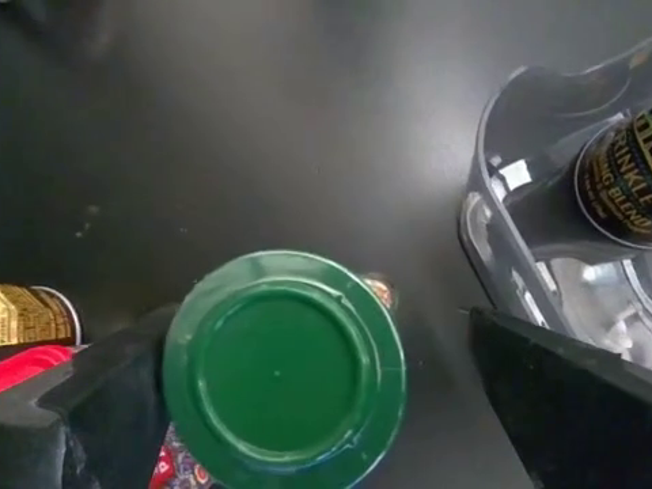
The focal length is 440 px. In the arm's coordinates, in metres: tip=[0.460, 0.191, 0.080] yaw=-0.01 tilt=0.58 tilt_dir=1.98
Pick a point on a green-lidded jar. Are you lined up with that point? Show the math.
Green-lidded jar: pixel (284, 367)
Where the gripper would land: (331, 320)
Error right in the image ≈ -0.003 m
Error up in the image ≈ -0.008 m
Image right, in the arm's axes = (cos(yaw), sin(yaw)) = (cos(-0.01), sin(-0.01)) = (1.000, -0.010)
Image up, in the arm's axes = (-sin(yaw), cos(yaw)) = (0.010, 1.000)
Move = error right · image right + error up · image up = -0.003 · (1.000, -0.010) + (-0.008) · (0.010, 1.000) = (-0.003, -0.008) m
New position = tip + move = (0.460, 0.191) + (-0.003, -0.008) = (0.457, 0.183) m
Distance to move = √((-0.003)² + (-0.008)²) = 0.009 m
Lined up (within 0.02 m)? 0.009 < 0.02, so yes
